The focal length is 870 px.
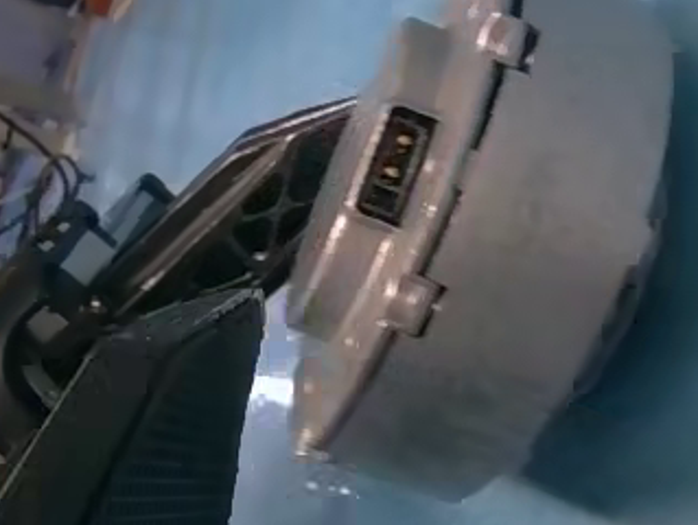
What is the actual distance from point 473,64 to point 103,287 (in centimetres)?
10.3

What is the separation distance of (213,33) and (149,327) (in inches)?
17.91

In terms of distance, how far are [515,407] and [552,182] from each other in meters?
0.03

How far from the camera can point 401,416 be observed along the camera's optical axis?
119 mm

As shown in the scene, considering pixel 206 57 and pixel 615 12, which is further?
pixel 206 57

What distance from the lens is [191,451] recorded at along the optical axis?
0.272 ft

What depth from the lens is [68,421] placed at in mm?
74

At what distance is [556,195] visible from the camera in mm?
107

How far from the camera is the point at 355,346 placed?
4.58 inches

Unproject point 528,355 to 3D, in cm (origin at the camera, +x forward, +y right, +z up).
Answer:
(11.3, 2.4, -1.2)

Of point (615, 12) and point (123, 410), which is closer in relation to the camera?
point (123, 410)

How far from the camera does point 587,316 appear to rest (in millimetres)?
111

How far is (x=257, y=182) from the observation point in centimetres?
16.6

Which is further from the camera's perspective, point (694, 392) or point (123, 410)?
point (694, 392)

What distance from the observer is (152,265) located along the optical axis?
18.0 centimetres

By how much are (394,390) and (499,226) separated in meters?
0.03

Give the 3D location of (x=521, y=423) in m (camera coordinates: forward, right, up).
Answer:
(0.120, 0.024, -0.022)

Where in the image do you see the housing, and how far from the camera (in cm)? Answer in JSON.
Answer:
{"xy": [493, 208], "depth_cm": 10.7}
